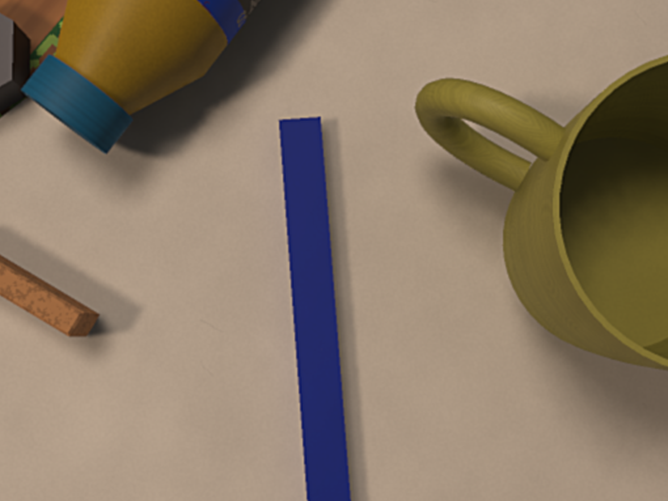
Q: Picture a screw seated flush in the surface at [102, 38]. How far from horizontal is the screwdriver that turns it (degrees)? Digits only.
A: 66
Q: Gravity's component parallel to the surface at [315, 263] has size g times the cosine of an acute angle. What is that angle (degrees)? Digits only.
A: 90
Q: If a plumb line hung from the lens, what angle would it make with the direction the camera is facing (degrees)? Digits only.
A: 6
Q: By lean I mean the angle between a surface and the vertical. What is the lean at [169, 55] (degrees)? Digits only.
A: 34
